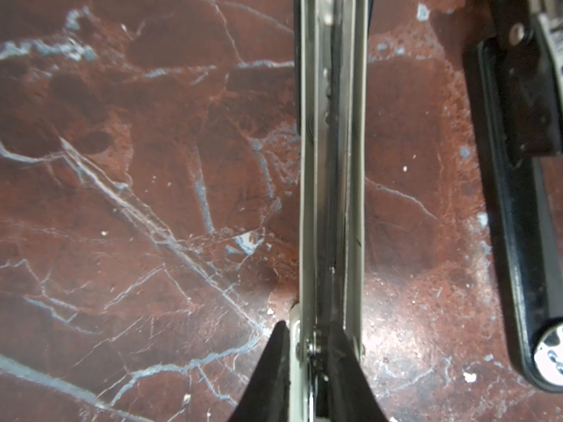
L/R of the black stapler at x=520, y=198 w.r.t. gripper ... Right
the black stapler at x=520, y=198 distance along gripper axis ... 3.3 cm
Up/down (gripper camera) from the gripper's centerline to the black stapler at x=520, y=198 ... Up
